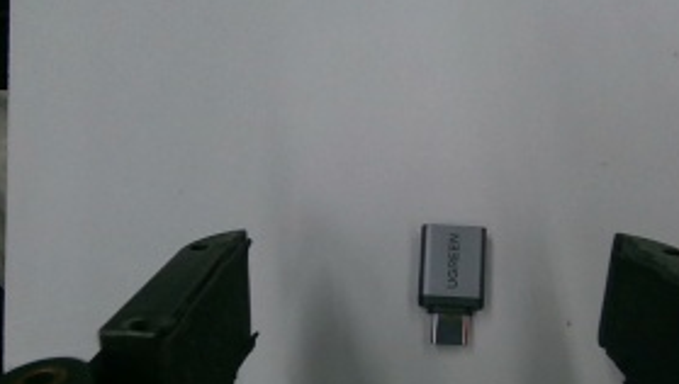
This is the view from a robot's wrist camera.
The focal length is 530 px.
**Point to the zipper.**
I can't spot any zipper.

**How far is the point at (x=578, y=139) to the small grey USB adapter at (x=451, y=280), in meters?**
0.048 m

